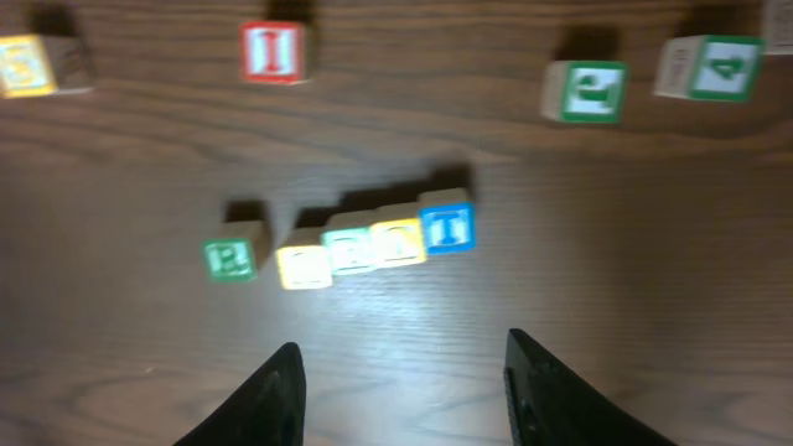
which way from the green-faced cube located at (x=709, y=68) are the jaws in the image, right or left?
Left.
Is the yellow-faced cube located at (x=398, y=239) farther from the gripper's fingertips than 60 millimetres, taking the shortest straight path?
Yes.
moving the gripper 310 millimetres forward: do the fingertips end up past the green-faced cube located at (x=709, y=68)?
Yes.
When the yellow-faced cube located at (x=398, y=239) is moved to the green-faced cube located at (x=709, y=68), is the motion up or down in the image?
Up.
